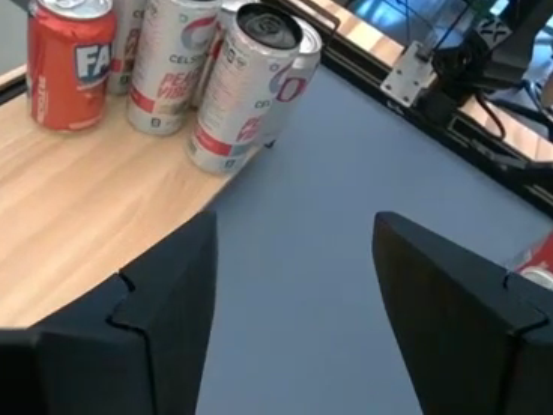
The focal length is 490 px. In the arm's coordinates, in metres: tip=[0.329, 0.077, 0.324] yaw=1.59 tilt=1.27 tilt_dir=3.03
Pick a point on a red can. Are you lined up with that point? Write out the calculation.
Red can: at (71, 30)
Spot straight below the gripper: below the image
Error right in the image ≈ -0.110 m
Error up in the image ≈ 0.275 m
Image right, in the arm's axes = (cos(yaw), sin(yaw)) = (cos(1.59), sin(1.59)) = (-0.019, 1.000)
Image up, in the arm's axes = (-sin(yaw), cos(yaw)) = (-1.000, -0.019)
Move = error right · image right + error up · image up = -0.110 · (-0.019, 1.000) + 0.275 · (-1.000, -0.019) = (-0.273, -0.115) m
Goal = tip + move = (0.329, 0.077) + (-0.273, -0.115) = (0.056, -0.038) m
Distance to move = √((-0.273)² + (-0.115)²) = 0.296 m
Lined up (within 0.02 m)? 0.296 ≥ 0.02, so no
